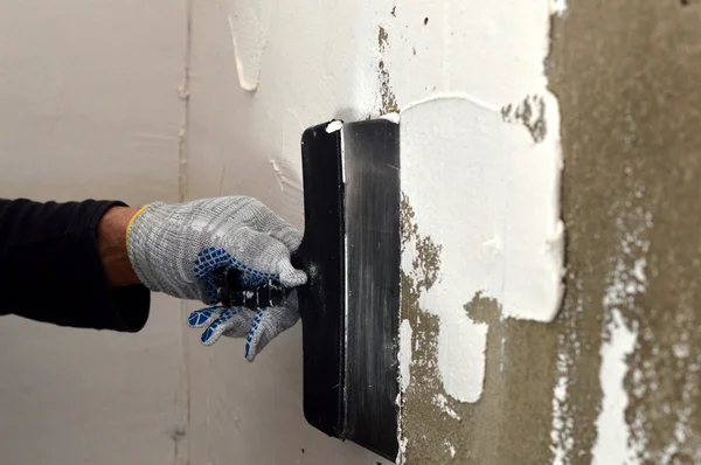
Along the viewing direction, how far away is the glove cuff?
Roughly 101.1 centimeters.

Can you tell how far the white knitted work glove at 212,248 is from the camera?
98.2 centimeters.

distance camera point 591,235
Estimated at 70.9 centimeters.

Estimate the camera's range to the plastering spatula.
91.2 centimeters or so.

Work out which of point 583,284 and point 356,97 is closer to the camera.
Looks like point 583,284.

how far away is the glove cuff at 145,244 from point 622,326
Roughly 53.2 centimeters in a straight line.

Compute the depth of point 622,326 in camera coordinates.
About 69.3 centimeters from the camera.

